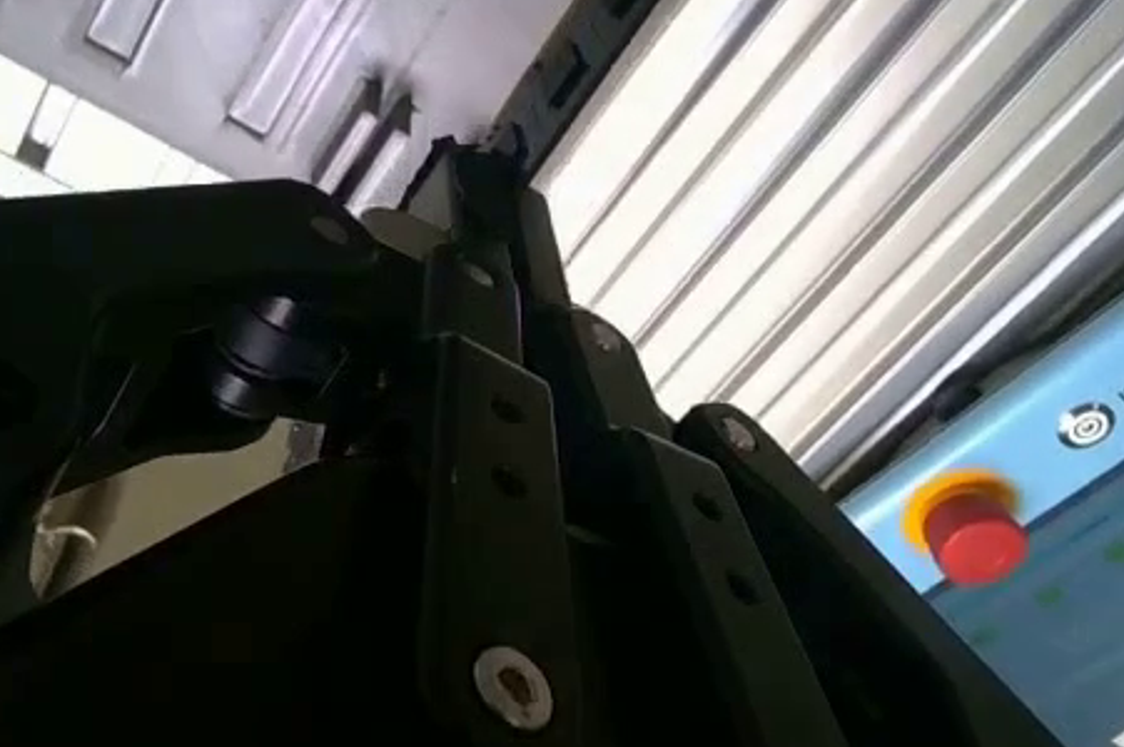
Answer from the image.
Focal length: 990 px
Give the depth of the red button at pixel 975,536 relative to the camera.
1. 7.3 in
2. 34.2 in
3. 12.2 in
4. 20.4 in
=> 3
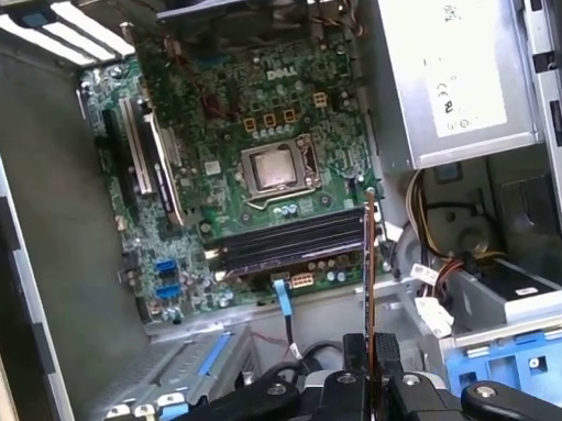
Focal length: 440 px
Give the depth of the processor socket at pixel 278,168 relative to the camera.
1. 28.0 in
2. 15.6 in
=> 2
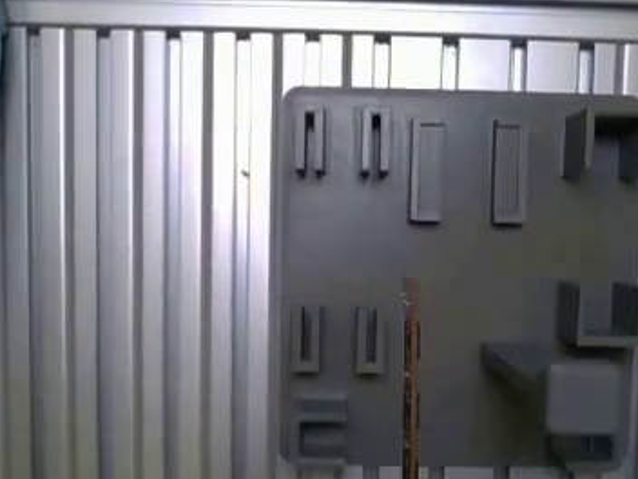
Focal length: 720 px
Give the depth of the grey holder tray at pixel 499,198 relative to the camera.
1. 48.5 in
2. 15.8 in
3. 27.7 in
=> 2
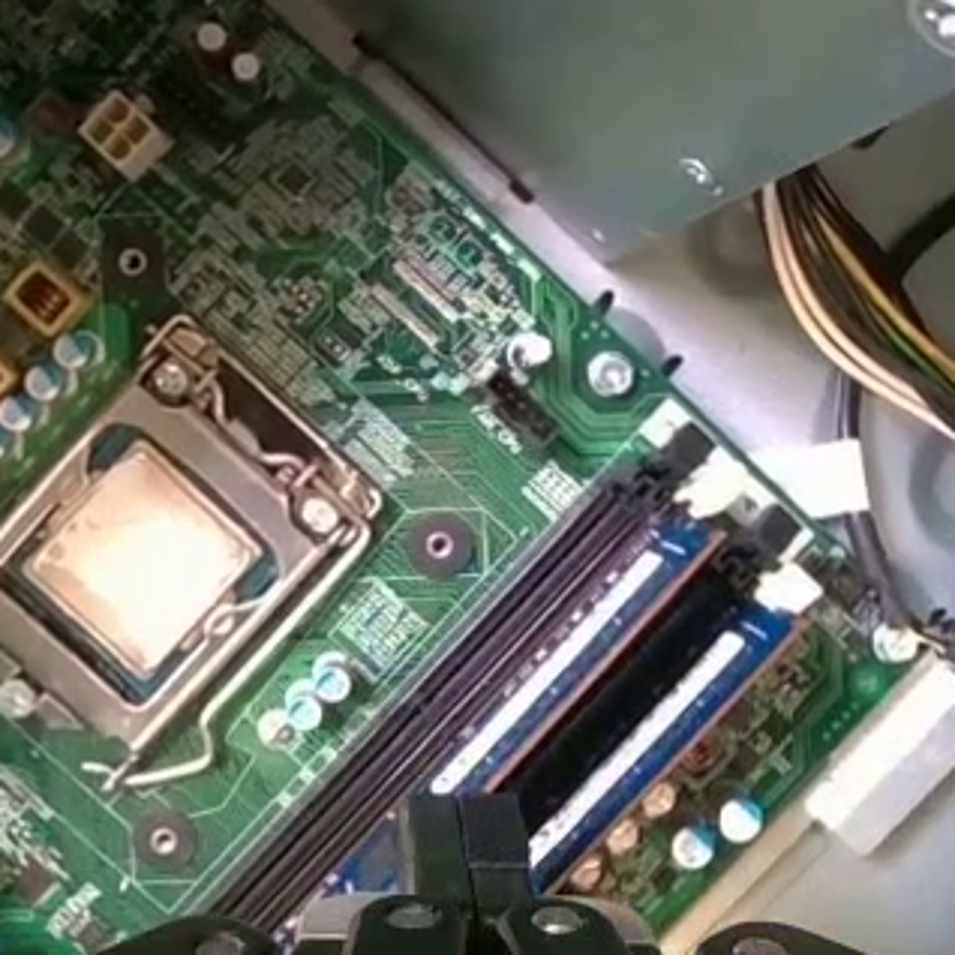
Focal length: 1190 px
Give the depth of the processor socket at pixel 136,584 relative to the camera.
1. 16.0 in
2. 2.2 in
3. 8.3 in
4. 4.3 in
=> 3
